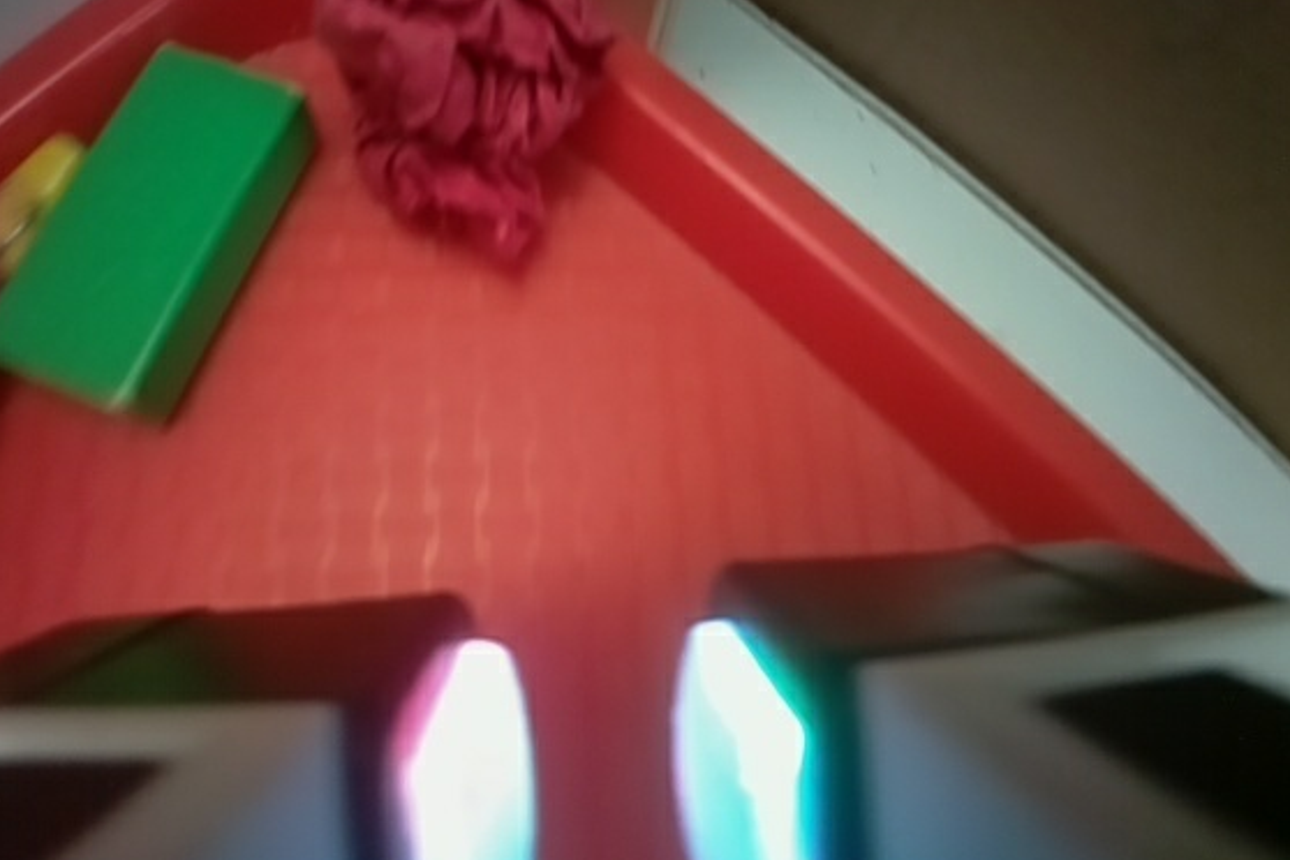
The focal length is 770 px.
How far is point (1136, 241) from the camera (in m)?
0.15
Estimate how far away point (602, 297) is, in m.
0.14
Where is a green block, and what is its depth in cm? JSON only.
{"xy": [121, 294], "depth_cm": 11.8}
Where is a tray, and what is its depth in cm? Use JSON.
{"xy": [710, 382], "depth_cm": 14.0}
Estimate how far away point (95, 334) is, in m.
0.12
